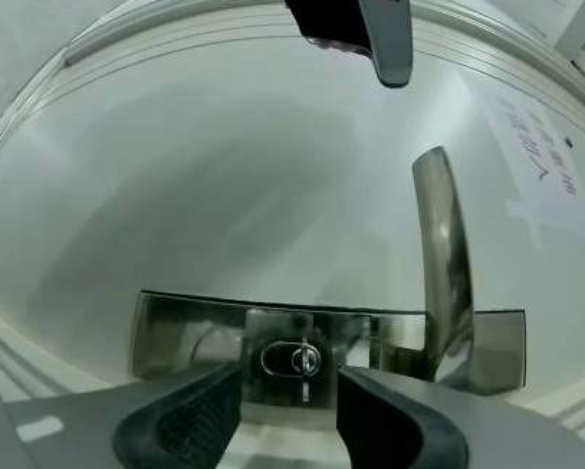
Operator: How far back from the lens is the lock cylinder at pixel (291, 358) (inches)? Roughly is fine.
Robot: 5
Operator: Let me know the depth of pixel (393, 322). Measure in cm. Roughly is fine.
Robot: 14
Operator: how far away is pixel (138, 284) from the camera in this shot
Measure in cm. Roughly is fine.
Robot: 16
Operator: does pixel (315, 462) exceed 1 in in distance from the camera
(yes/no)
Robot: Yes
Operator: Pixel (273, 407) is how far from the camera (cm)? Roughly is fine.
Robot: 11
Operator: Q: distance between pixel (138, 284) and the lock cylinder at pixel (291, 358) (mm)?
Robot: 138
